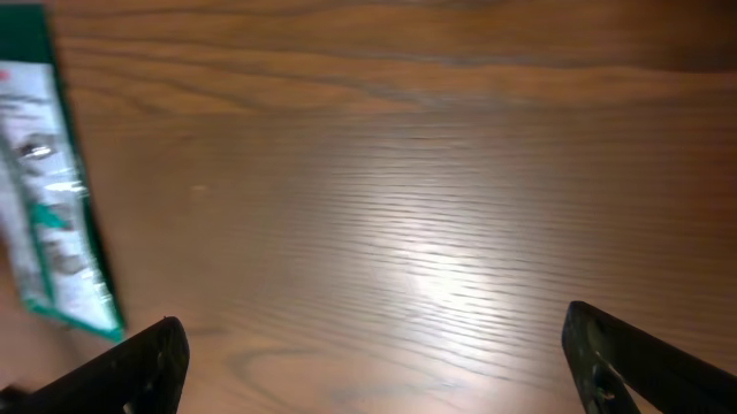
Where's the packet at (x=47, y=223) relative to the claw, left or right?

left

how far in front of the tool tip is the packet at (x=47, y=223), along the approach
In cm, please. Number only.

21.0

